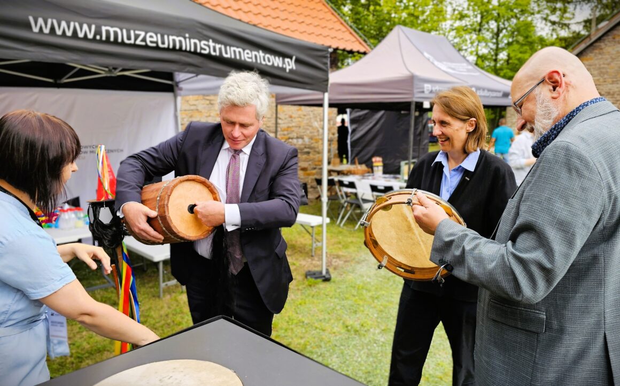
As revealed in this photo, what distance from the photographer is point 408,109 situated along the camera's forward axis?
10.4m

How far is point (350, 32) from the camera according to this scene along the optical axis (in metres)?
9.67

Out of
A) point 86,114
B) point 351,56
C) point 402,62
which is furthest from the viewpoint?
point 351,56

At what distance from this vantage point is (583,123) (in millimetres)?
1199

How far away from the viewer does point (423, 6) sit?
57.9ft

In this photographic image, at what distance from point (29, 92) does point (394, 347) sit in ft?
14.3

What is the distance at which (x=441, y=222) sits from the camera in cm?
140

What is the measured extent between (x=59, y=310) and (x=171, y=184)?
0.70 m

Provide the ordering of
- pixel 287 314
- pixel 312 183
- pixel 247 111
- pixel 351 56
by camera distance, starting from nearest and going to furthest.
pixel 247 111, pixel 287 314, pixel 312 183, pixel 351 56

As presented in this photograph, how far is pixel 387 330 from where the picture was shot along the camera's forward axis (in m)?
3.72

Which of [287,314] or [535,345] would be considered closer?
[535,345]

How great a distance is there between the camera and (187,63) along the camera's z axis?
2.80 m

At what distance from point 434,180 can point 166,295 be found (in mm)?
3327

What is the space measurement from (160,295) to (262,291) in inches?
107

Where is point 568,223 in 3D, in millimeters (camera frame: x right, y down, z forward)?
(692, 81, 1106)

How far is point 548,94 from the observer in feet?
4.25

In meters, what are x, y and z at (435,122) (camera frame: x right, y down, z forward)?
(0.66, -0.37, 2.19)

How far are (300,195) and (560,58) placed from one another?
1311 millimetres

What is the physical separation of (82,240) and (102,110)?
153 centimetres

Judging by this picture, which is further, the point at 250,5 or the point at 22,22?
the point at 250,5

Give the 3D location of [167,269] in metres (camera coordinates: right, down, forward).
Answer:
(-1.82, 0.98, 5.30)

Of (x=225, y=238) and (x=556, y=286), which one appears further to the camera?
(x=225, y=238)

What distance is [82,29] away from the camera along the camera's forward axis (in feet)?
7.50
